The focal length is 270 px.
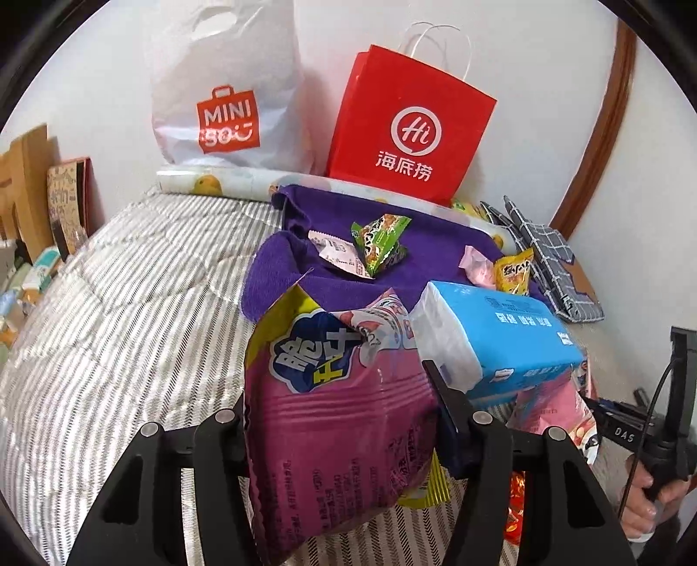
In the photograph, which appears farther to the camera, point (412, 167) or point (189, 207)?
point (412, 167)

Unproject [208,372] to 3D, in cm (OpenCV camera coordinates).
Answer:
(-9.1, 4.7, 14.5)

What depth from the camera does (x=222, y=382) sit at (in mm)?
143

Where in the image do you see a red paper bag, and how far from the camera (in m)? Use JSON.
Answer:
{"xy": [409, 130], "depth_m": 0.358}

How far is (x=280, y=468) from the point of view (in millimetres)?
61

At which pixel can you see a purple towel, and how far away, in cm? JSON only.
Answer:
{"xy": [417, 261], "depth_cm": 32.7}

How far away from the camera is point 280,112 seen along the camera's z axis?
11.23 inches

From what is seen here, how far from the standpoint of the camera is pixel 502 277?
0.307 metres

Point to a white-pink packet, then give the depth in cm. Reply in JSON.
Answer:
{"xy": [337, 255], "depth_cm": 24.4}

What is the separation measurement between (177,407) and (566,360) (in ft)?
0.920

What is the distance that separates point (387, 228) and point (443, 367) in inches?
5.94

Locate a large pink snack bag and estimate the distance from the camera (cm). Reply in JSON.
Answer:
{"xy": [335, 418], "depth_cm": 7.2}

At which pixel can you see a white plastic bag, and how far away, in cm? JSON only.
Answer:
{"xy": [227, 100], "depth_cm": 25.5}

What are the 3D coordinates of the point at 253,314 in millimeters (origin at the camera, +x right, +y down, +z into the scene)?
(-71, 12, 181)

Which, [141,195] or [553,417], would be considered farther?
[141,195]

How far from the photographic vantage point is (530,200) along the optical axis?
58.6 centimetres

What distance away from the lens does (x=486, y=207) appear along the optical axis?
1.829ft

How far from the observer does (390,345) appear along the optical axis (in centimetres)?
9.0

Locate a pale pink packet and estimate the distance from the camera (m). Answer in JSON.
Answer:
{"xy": [477, 265], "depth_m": 0.320}

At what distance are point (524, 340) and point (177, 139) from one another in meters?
0.466

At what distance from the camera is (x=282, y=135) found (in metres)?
0.313

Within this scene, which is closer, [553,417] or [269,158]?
[553,417]

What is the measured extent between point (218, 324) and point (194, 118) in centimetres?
30.9
